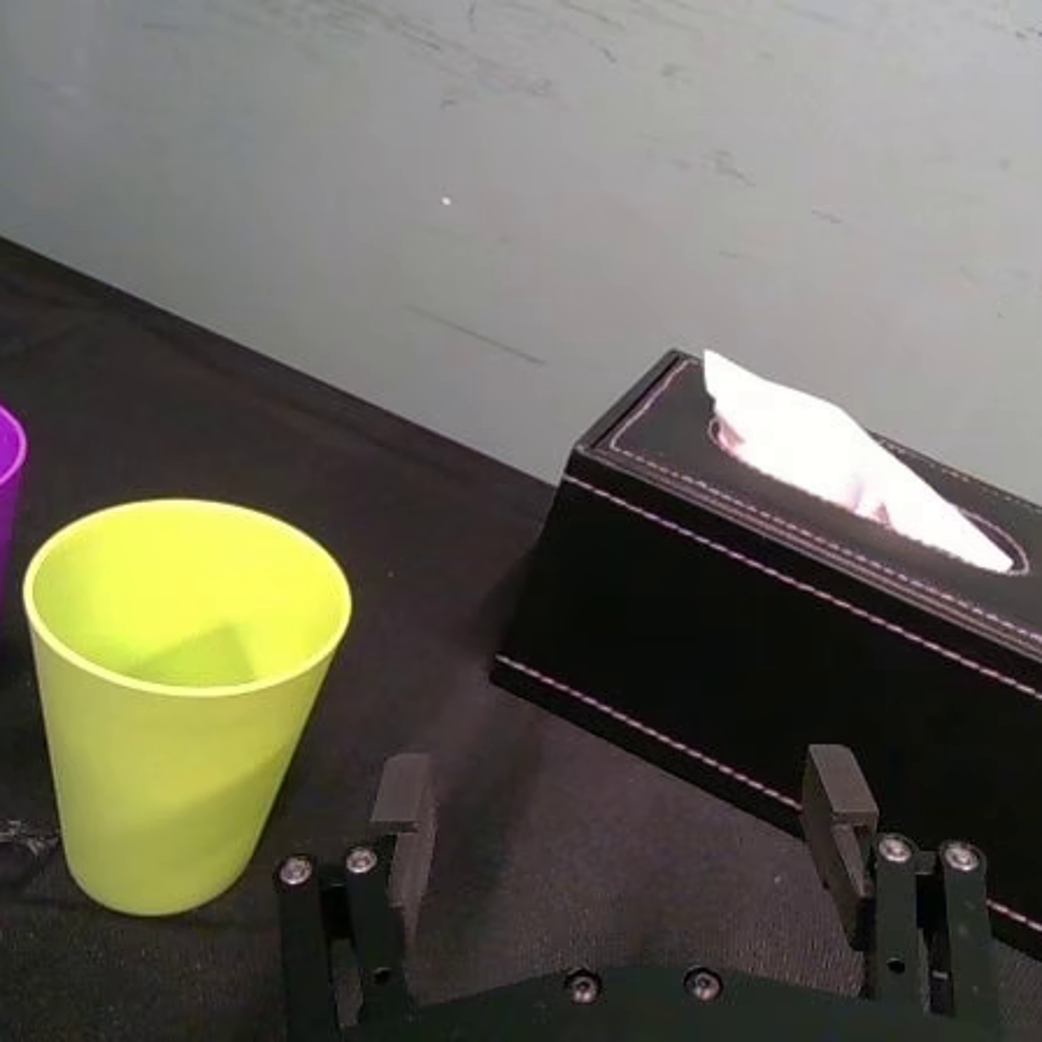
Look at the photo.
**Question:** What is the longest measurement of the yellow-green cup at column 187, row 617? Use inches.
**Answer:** around 3.6 inches

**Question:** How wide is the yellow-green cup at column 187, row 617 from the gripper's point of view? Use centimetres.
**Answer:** around 5.5 centimetres

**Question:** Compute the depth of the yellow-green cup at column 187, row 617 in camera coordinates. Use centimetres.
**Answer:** around 22.5 centimetres

